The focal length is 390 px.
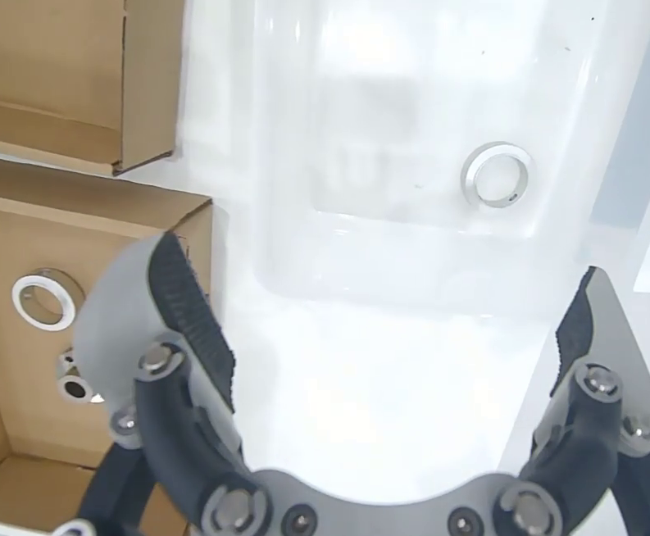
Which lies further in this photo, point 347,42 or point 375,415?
point 375,415

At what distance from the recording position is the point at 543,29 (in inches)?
8.47

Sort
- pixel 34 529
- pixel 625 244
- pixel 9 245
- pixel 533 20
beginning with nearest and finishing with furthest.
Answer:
pixel 533 20 → pixel 625 244 → pixel 9 245 → pixel 34 529

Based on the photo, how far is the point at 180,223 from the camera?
247 mm

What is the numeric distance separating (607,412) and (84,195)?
0.285 metres

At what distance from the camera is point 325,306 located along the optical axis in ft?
1.048

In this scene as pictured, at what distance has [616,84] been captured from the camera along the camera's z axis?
222 millimetres

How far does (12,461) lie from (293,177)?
1.371 feet

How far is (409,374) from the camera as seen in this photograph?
340 mm

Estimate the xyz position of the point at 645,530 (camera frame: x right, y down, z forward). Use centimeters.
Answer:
(5.5, 4.6, 6.0)

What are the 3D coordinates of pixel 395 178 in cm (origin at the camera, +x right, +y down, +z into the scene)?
(4.9, -6.2, 26.7)

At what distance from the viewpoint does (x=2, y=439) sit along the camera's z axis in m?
0.418

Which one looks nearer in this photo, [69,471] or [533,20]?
[533,20]

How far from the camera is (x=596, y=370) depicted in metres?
0.076

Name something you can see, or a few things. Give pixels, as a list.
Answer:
- metal flange [72, 383]
- ring [497, 174]

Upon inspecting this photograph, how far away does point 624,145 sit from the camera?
237 mm

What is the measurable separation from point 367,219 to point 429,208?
1.80 inches

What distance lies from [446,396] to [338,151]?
236 millimetres
